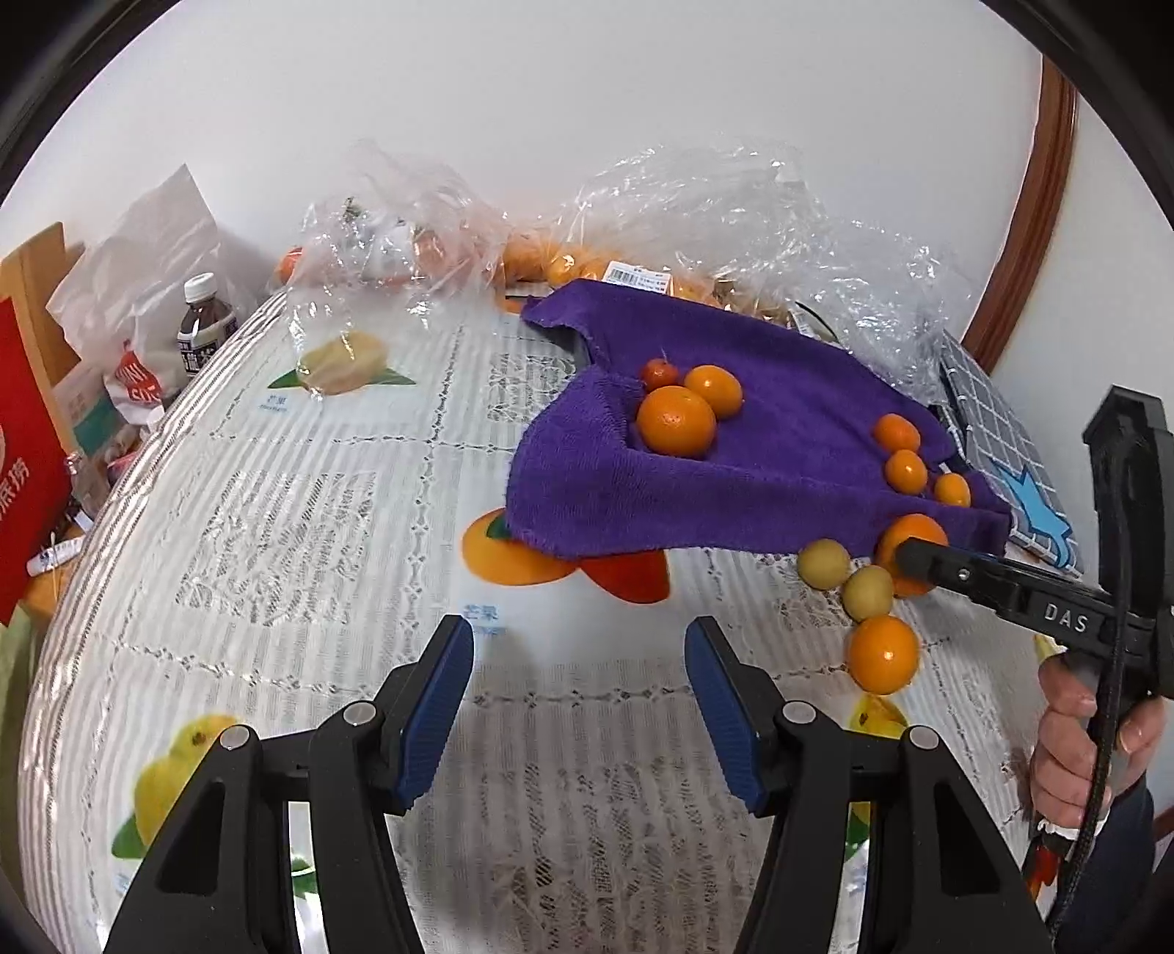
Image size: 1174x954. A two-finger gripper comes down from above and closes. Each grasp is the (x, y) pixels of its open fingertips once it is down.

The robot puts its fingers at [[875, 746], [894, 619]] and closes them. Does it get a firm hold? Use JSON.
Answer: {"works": false, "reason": "blocked"}

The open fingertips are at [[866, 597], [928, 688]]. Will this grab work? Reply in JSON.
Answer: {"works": false, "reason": "slips"}

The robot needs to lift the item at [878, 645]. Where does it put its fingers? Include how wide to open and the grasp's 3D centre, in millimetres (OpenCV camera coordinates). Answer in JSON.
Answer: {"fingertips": [[839, 611], [900, 715]], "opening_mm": 58, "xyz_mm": [127, 67, 159]}

